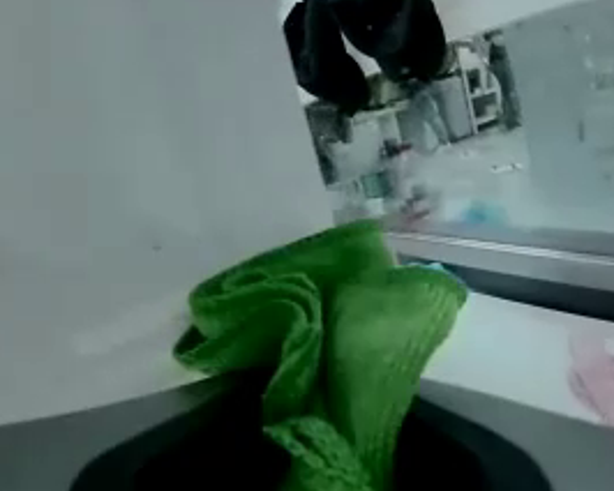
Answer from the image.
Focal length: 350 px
Checking: how far is the spot at pixel (522,217) from my camera right now? Answer in centimeters. Round it.
55 centimetres
Calculate the distance from the spot at pixel (589,127) to the spot at pixel (139,130). Answer in centimeters. Round it.
55 centimetres
If I'm looking through this camera, how far away is the spot at pixel (33,5)? Answer in centimeters. Round it.
7 centimetres
